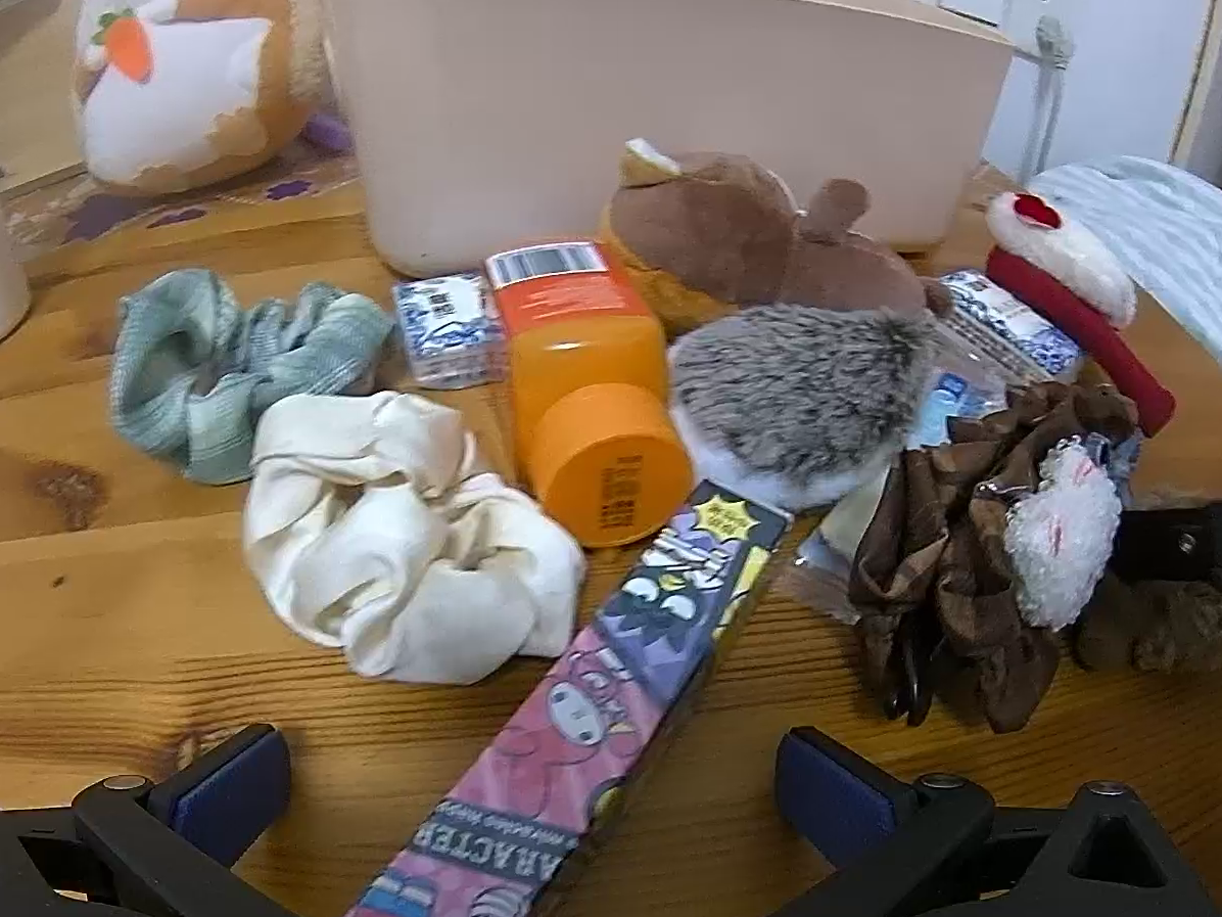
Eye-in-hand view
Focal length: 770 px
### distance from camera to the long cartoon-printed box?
approximately 12.7 cm

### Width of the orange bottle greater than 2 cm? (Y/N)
Y

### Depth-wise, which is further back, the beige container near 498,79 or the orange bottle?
the beige container

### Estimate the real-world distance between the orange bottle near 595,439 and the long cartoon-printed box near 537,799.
approximately 7.5 cm

